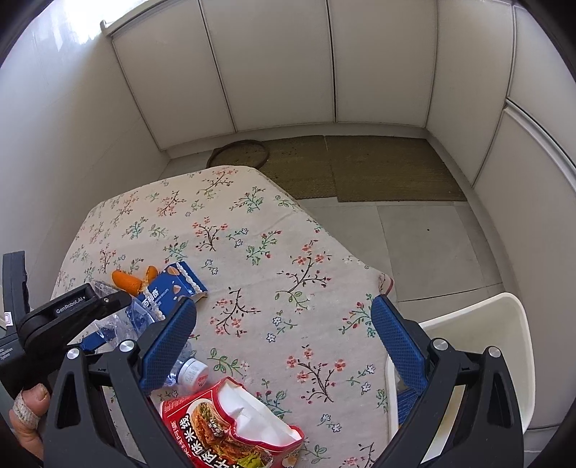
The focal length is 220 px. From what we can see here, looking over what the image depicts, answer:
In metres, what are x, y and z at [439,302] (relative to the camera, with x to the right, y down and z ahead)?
(0.370, 0.153, 0.418)

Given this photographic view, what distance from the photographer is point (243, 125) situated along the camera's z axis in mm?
794

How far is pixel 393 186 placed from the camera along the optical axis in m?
0.644

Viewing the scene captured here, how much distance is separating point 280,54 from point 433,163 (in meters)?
0.692

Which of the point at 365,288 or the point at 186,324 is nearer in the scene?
the point at 186,324

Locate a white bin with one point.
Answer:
[504, 342]

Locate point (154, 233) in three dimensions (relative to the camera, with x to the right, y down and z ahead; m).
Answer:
(-0.195, -0.007, 0.295)

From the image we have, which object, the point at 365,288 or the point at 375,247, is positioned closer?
the point at 365,288

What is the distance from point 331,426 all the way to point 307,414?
0.025 m

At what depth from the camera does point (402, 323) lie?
7.9 centimetres

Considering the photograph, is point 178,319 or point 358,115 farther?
point 358,115

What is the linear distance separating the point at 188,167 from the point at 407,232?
2.884ft

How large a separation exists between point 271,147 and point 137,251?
2.336ft

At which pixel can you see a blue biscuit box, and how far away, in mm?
(173, 284), 227 mm

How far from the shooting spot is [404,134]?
776 mm

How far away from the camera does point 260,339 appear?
0.200 meters

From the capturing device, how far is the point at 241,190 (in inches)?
12.85

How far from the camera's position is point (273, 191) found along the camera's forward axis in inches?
12.37

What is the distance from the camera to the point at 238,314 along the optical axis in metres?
0.220

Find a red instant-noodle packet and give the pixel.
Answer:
(230, 428)
